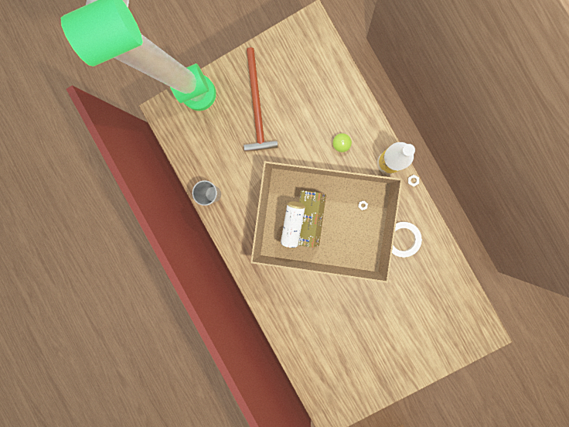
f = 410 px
Say how far the box at (311,218) is from the hammer at (257,109). I need it in m. It's about 0.40 metres.
What's the camera depth reading for pixel (563,284)? I need it in m. Looks like 1.39 metres.
How far is it from the can at (292,224) over to pixel (331,5)? I need it in m. Close to 1.35 metres.
the depth at the hammer at (257,109)? I need it in m. Depth: 1.34 metres.
Check which of the can at (292,224) and pixel (97,399) is farther from the camera. I think pixel (97,399).
Could you tell me how far apart pixel (349,111) and pixel (563,284) really are? I need it in m. Roughly 0.94 metres in a straight line.
From where the camera stands, is pixel (178,333) or pixel (349,111) closer? Pixel (349,111) is closer.
Depth estimate for pixel (318,148), please. I need it in m. Looks like 1.35 metres.
